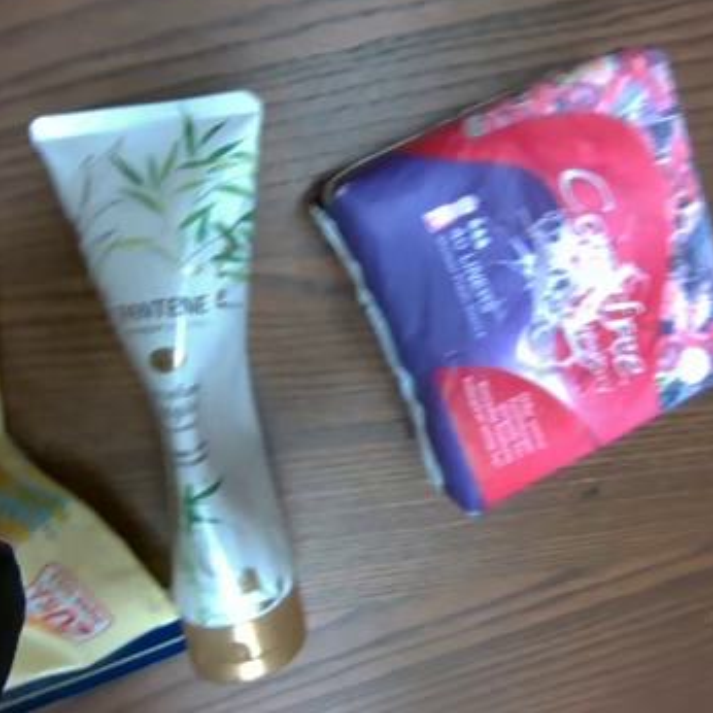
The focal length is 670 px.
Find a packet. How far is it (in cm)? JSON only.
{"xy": [516, 229], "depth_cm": 21.5}
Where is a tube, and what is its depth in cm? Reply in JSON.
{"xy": [149, 163], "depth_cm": 22.0}
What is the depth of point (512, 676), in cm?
33.7
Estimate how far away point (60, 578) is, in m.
0.242
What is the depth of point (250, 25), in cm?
24.3
